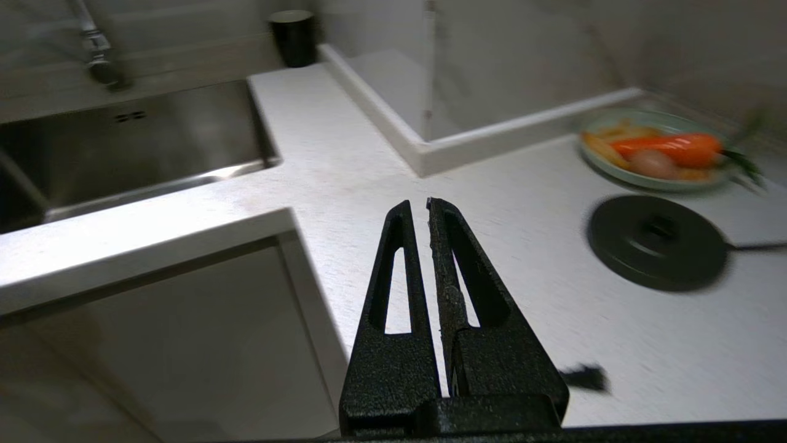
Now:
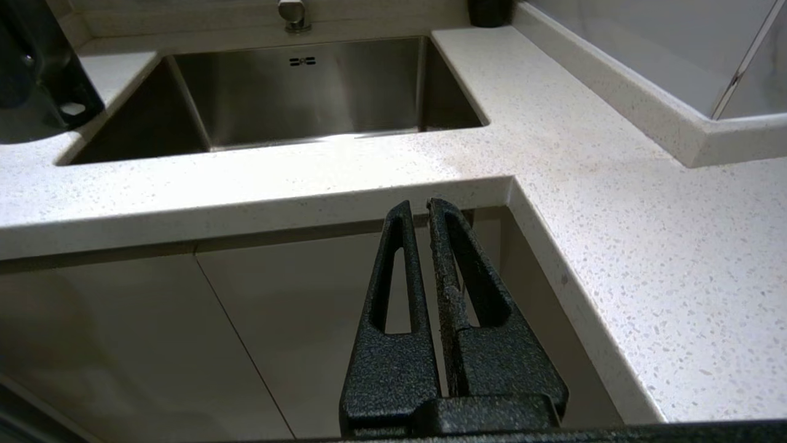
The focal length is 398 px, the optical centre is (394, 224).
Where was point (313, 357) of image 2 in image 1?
[181, 385]
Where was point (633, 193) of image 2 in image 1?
[375, 206]
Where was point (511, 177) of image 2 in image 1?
[289, 208]
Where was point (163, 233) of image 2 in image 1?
out of view
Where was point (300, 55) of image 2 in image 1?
[126, 111]
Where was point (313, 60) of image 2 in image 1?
[142, 114]
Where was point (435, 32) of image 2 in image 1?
[251, 77]
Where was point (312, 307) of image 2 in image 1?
[161, 343]
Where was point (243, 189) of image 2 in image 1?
[56, 259]
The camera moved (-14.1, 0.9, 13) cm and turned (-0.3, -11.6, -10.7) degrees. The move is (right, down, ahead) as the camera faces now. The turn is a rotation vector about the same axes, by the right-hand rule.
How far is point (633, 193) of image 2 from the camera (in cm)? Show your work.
Same point in image 1: (375, 206)
Lens distortion: small
Corrected for the turn = (375, 206) rotated by (0.3, 11.6, 10.7) degrees = (460, 208)
Shift in x = 460 − 633 = -173 px
Pixels from centre = 460 − 394 = 66 px
Depth = (focal length × move right − pixels from centre × move ahead) / shift = (398 × (-14.1) − 66 × 13) / (-173) = (-5611.8 − 858) / (-173) = -6469.8 / (-173) = 37.4 cm
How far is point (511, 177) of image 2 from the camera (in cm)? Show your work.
Same point in image 1: (289, 208)
Lens distortion: small
Corrected for the turn = (289, 208) rotated by (0.3, 11.6, 10.7) degrees = (376, 195)
Shift in x = 376 − 511 = -135 px
Pixels from centre = 376 − 394 = -18 px
Depth = (focal length × move right − pixels from centre × move ahead) / shift = (398 × (-14.1) − (-18) × 13) / (-135) = (-5611.8 − (-234)) / (-135) = -5377.8 / (-135) = 39.8 cm
